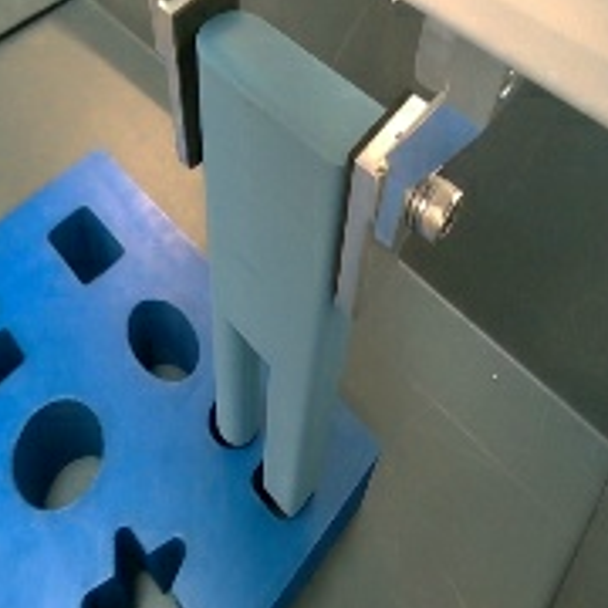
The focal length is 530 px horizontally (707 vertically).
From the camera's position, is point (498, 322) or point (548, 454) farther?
point (498, 322)

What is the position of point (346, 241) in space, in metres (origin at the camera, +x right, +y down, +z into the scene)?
(0.009, -0.011, 0.123)

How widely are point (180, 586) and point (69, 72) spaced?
1.237 feet

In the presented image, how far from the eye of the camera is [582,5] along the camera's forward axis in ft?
0.230

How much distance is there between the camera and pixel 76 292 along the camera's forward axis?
0.285m

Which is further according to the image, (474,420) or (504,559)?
(474,420)

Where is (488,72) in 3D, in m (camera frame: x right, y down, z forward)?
(0.031, -0.030, 0.093)

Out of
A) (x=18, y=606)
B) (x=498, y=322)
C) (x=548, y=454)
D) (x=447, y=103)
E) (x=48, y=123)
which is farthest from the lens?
(x=48, y=123)

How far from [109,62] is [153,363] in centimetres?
25.6

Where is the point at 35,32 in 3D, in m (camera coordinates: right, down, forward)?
(-0.257, -0.196, 0.482)

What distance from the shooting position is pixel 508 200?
32.2 cm

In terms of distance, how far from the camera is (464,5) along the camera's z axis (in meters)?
0.079

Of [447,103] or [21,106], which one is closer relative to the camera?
[447,103]

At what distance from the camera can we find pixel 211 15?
0.433 feet

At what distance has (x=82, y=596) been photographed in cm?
21.3

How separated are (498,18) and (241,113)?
0.064m

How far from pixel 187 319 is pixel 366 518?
5.08 inches

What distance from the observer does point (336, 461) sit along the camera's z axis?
25.5cm

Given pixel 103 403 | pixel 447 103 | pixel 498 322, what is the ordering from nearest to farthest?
1. pixel 447 103
2. pixel 103 403
3. pixel 498 322

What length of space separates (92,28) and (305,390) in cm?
44.2

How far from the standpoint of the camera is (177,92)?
136mm

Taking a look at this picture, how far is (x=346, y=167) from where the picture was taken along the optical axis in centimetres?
11.3

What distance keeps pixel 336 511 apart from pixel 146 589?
105 mm
